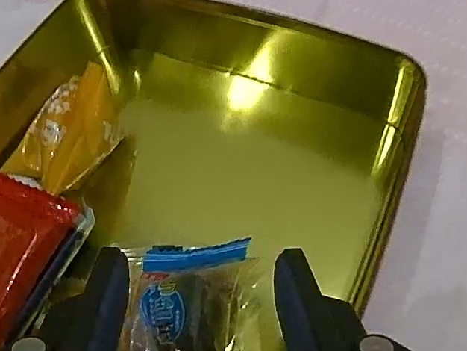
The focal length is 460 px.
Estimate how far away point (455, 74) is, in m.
0.217
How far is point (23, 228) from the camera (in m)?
0.173
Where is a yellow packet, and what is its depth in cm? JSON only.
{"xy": [72, 132], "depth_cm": 19.0}
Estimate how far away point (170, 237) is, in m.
0.193
